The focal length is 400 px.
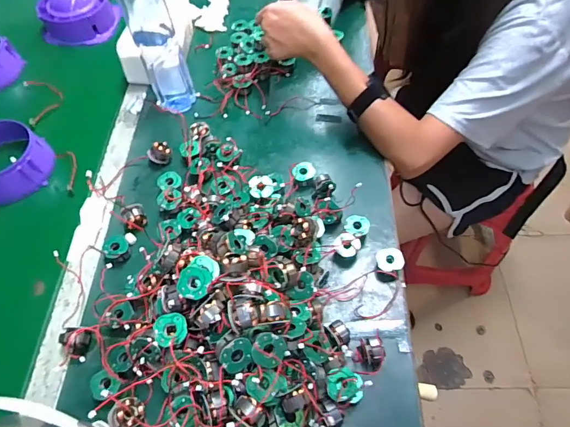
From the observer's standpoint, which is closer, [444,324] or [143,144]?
[143,144]

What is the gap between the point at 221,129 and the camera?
652 millimetres

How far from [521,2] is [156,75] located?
0.530 meters

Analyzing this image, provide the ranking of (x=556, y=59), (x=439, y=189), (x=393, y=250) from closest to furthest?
(x=393, y=250) < (x=556, y=59) < (x=439, y=189)

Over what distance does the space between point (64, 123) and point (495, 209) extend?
132.2 cm

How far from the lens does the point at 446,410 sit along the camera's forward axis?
101.3cm

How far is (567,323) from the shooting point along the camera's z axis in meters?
1.215

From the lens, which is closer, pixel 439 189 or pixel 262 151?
pixel 262 151

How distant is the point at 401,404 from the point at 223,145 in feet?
1.370

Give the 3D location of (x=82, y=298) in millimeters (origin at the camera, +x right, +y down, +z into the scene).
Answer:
(-248, 105, 497)

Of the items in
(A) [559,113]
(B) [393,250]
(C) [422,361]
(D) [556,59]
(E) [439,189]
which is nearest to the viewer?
(B) [393,250]

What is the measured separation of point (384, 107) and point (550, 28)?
0.759ft

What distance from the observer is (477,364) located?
1.074 metres

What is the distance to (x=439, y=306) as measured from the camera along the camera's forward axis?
1.183 metres

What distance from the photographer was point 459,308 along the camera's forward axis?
45.73 inches

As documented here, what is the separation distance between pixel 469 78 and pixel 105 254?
54.9cm

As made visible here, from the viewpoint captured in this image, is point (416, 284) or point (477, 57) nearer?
point (477, 57)

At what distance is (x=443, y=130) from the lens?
0.561m

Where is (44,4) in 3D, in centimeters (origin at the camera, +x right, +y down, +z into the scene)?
(-45.0, -39.1, 78.1)

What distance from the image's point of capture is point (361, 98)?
0.571 meters

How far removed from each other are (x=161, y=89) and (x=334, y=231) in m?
0.360

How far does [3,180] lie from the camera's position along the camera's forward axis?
570 millimetres

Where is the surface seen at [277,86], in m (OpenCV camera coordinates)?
(-0.012, -0.220, 0.699)
